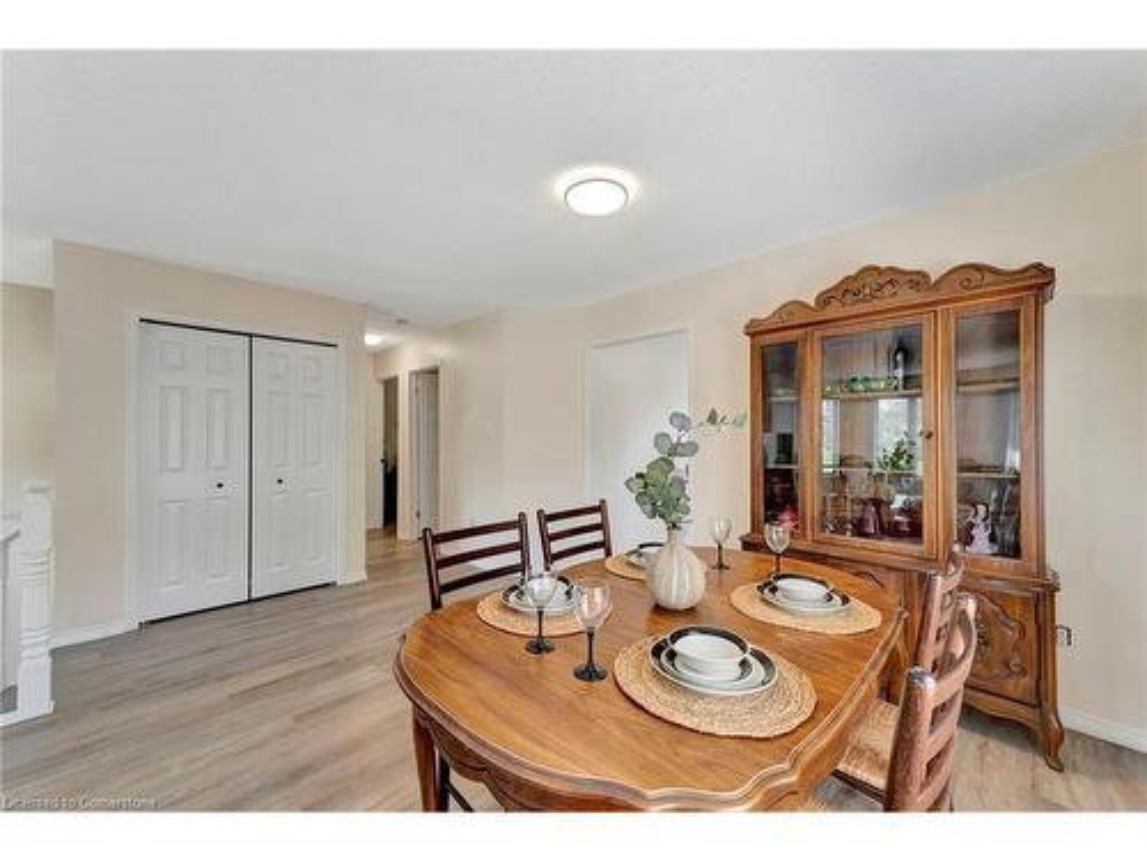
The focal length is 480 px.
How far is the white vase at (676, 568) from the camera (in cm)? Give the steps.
Edges: (677, 528), (677, 612)
Physical size ≈ 23.6 cm
Apparent size = 612 − 528 = 84 px
Depth = focal length × physical size ÷ apparent size = 480 × 23.6 ÷ 84 = 134.9 cm
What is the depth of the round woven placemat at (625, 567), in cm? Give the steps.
Edges: (605, 559), (645, 578)
Physical size ≈ 16.2 cm
Apparent size = √((645 − 605)² + (578 − 559)²) = 44 px
Depth = focal length × physical size ÷ apparent size = 480 × 16.2 ÷ 44 = 176.7 cm
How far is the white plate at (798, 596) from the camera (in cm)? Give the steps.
Edges: (757, 586), (849, 604)
Physical size ≈ 26.3 cm
Apparent size = √((849 − 757)² + (604 − 586)²) = 94 px
Depth = focal length × physical size ÷ apparent size = 480 × 26.3 ÷ 94 = 134.3 cm
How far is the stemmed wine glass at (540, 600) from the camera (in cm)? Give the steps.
Edges: (540, 573), (540, 654)
Physical size ≈ 19.0 cm
Apparent size = 654 − 573 = 81 px
Depth = focal length × physical size ÷ apparent size = 480 × 19.0 ÷ 81 = 112.6 cm
